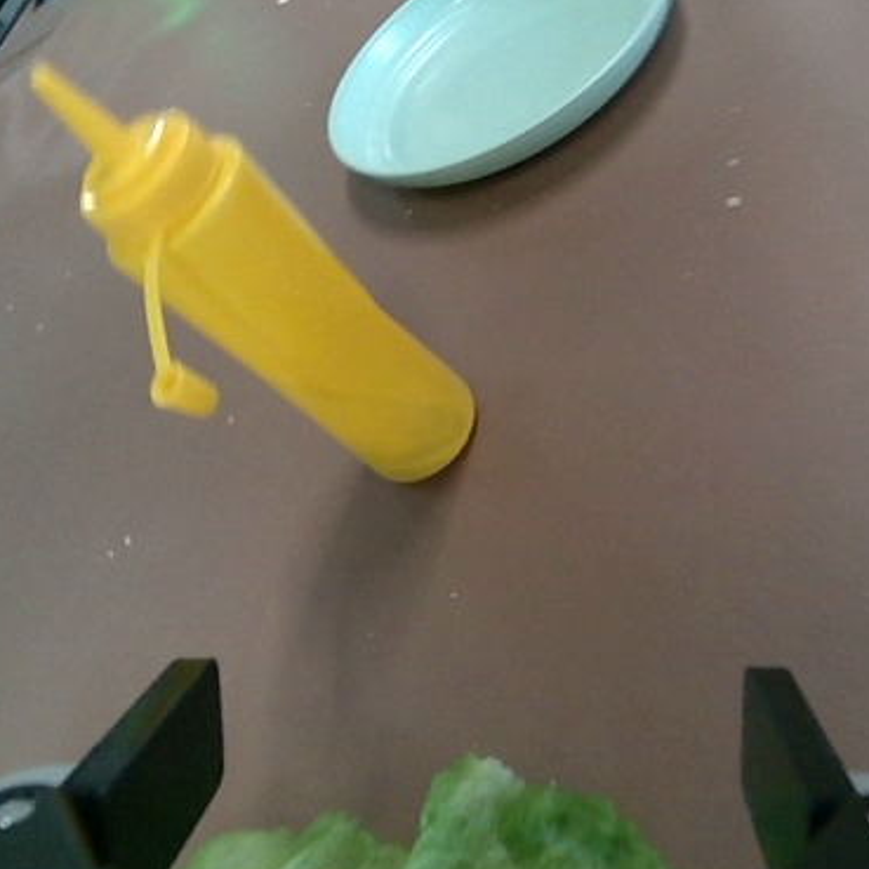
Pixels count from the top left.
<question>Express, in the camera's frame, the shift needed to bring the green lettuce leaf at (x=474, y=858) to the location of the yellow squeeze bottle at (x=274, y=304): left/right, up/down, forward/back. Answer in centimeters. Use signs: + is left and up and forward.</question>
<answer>[5.7, 14.3, 1.8]</answer>
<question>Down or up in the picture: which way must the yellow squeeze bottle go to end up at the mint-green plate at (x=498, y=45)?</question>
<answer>up</answer>
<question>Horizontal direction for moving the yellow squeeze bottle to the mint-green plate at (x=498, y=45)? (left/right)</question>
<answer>right</answer>
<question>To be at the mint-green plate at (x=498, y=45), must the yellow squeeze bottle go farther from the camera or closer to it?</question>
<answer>farther</answer>
